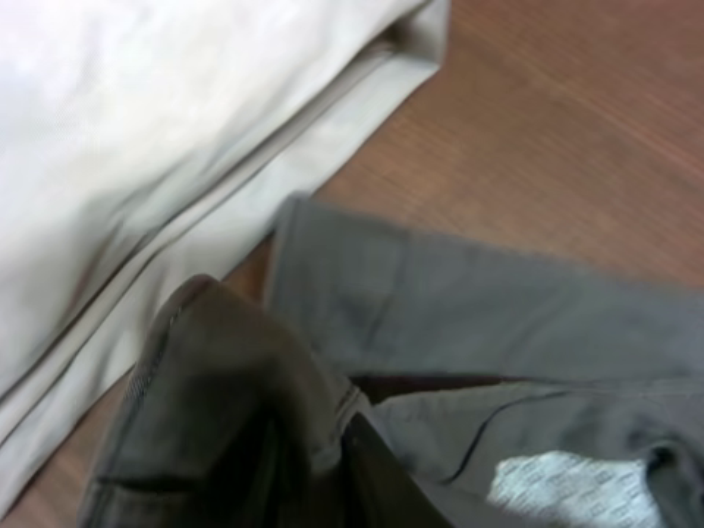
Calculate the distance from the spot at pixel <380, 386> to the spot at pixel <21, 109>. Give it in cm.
13.5 centimeters
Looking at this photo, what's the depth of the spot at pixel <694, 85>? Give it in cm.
20.6 centimeters
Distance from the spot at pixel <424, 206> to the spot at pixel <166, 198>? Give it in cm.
9.3 centimeters
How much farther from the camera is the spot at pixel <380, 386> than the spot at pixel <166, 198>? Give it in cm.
3.2 centimeters
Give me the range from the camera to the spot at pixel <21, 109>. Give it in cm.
12.0 centimeters
